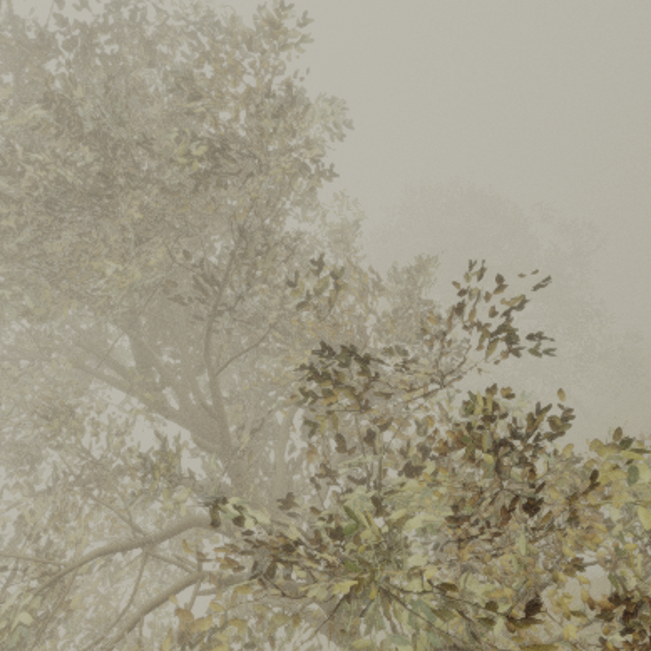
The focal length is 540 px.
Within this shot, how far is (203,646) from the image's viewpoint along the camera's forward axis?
602 centimetres

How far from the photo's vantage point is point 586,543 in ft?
14.1

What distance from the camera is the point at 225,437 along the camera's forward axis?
313 inches

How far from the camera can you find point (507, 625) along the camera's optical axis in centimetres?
402

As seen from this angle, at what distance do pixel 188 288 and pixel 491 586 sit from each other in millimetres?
6094

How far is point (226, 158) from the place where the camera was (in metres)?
5.79

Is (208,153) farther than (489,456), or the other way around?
(208,153)

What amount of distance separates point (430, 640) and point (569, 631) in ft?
3.07

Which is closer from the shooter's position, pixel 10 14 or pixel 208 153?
pixel 208 153

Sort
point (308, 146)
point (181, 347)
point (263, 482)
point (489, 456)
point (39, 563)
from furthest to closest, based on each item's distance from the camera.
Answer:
point (263, 482)
point (181, 347)
point (308, 146)
point (39, 563)
point (489, 456)

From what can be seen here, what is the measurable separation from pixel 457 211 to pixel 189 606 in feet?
106

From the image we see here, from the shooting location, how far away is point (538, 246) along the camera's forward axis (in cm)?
3361

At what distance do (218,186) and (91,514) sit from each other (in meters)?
4.67

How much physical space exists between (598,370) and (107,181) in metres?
30.8

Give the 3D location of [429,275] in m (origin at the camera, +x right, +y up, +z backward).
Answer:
(2.09, 1.13, -11.54)

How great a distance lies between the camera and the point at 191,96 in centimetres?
587

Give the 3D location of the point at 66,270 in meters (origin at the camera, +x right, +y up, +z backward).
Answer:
(-3.43, 0.73, -6.65)

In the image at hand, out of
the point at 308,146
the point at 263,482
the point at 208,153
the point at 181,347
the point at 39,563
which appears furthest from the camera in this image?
the point at 263,482

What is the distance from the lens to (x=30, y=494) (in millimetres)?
7926

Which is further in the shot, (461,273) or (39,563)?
(461,273)
